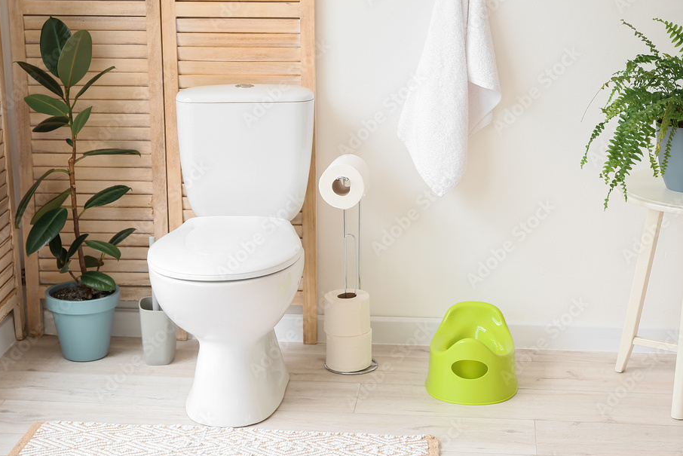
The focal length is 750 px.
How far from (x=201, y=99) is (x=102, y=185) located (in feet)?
1.69

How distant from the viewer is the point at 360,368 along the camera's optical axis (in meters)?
2.24

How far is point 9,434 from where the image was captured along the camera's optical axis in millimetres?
1911

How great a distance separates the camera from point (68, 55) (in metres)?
2.11

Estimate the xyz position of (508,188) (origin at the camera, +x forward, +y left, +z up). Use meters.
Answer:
(2.28, -0.50, 0.12)

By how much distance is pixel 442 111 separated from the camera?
211 cm

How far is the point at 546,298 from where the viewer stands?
2362mm

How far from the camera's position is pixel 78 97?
2.26 metres

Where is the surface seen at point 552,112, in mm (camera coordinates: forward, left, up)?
(2210, -615, 336)

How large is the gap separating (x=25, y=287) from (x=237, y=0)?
46.0 inches

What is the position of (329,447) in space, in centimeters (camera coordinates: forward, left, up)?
(186, 3, -54)

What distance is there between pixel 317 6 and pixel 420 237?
76cm

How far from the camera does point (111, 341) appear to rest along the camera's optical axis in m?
2.47

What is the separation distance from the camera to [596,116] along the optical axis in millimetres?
2194

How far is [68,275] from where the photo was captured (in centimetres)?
245

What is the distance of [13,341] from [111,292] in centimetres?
38

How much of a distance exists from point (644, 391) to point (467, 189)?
764 mm

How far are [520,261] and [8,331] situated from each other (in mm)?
1638
